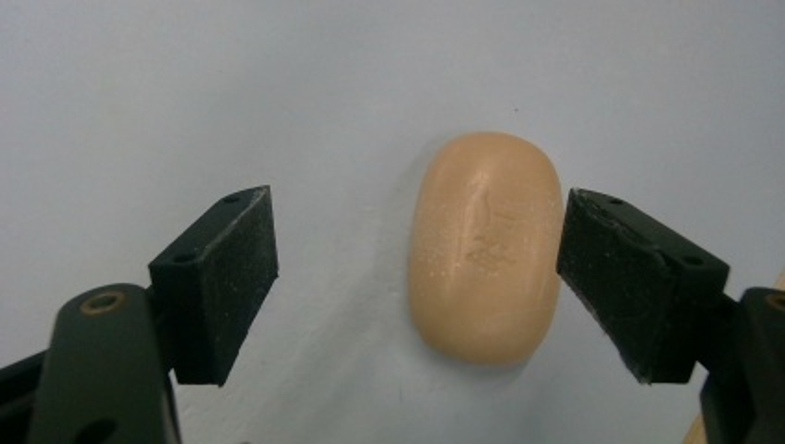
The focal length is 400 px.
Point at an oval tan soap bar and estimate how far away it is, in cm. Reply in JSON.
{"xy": [485, 230], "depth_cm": 14.8}
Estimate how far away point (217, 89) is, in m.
0.191
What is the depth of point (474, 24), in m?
0.199
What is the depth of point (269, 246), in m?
0.104
